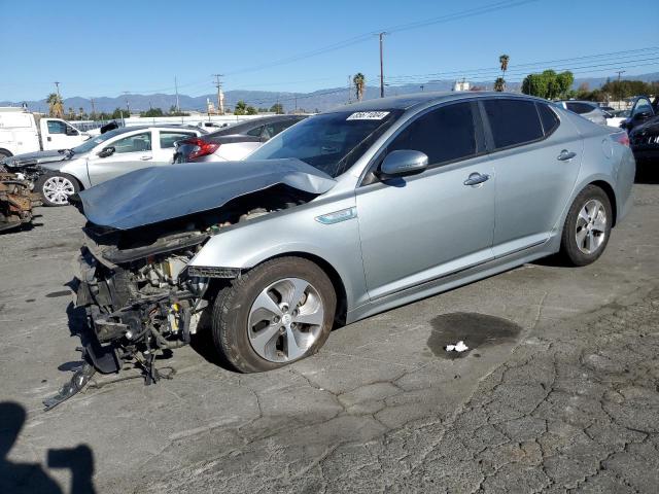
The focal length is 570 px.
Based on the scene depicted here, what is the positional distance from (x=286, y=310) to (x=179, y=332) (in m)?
0.67

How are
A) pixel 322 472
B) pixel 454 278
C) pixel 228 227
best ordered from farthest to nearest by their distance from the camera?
1. pixel 454 278
2. pixel 228 227
3. pixel 322 472

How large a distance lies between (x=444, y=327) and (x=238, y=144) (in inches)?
269

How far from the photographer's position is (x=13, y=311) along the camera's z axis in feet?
17.2

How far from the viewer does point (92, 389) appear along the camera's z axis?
3.63m

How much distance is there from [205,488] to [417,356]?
5.72 feet

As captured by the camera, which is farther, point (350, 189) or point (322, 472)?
point (350, 189)

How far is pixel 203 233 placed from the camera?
357 cm

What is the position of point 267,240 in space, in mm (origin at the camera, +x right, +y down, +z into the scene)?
(-382, -41, 3479)

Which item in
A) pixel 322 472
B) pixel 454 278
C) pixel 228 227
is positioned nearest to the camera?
pixel 322 472

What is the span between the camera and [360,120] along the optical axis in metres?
4.41

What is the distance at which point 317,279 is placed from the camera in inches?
145

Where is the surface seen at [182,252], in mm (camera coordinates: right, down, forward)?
(-907, 35, 3508)

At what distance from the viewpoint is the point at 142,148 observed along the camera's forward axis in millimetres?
12773

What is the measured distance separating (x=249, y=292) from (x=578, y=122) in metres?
3.69

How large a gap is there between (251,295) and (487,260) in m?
2.08

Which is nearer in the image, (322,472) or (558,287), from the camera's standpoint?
(322,472)

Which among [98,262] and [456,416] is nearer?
[456,416]

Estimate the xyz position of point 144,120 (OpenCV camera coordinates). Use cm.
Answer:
(-1135, -774, 3484)

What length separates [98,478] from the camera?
2709 mm

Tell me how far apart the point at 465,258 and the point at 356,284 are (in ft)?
3.46

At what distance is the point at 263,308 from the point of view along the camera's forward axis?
3.50 meters

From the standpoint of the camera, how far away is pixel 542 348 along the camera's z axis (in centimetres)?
383
